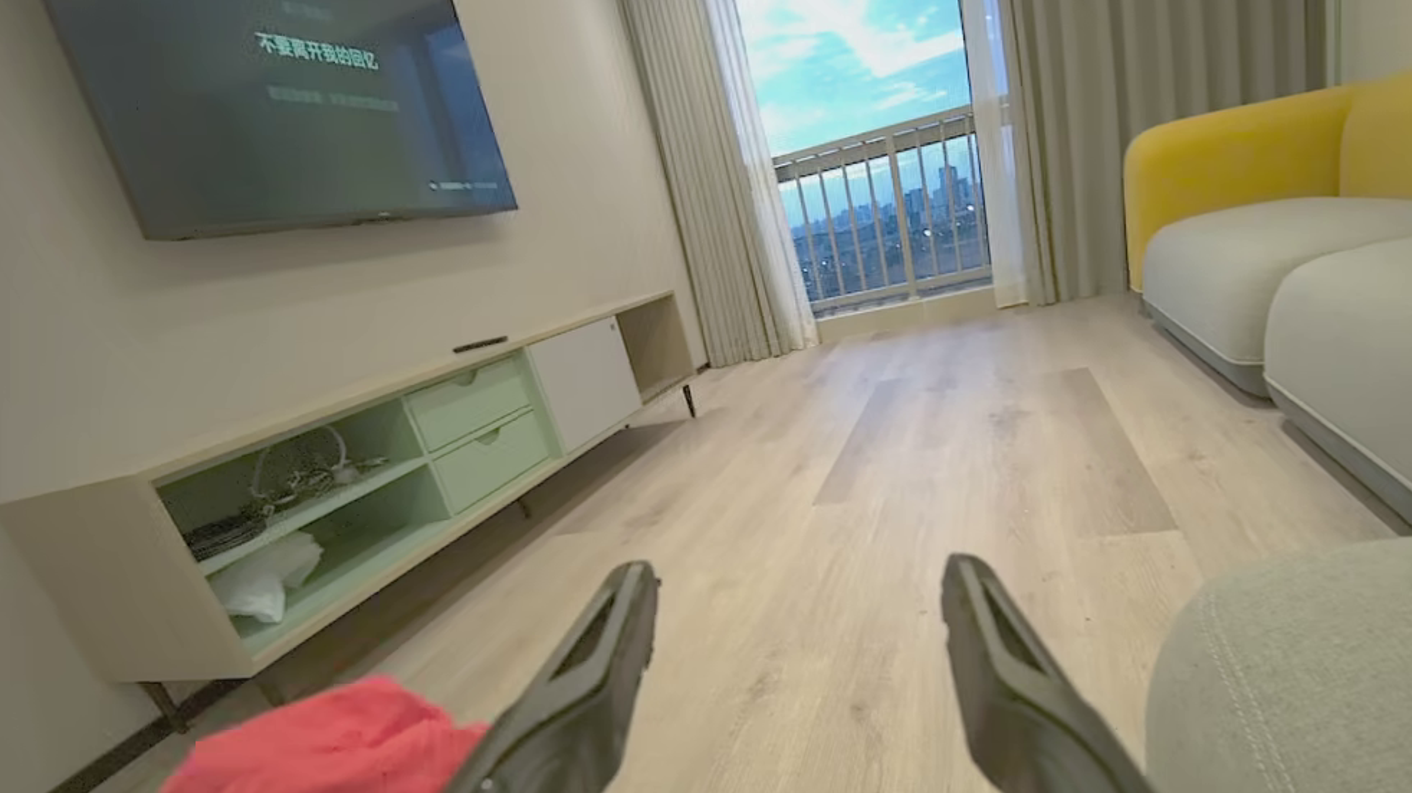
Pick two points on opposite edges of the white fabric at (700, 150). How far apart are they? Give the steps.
True size ≈ 53.6 cm
Edge pixels: (663, 160), (765, 135)
Apparent size = √((765 − 663)² + (160 − 135)²) = 105 px
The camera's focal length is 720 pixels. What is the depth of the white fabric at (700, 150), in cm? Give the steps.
Distance = focal length × true size / apparent size = 720 × 53.6 / 105 = 367.5 cm
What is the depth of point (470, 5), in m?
2.398
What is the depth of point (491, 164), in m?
2.256
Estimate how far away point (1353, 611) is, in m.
0.373
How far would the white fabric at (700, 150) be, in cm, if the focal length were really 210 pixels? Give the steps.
Distance = focal length × true size / apparent size = 210 × 53.6 / 105 = 107.2 cm
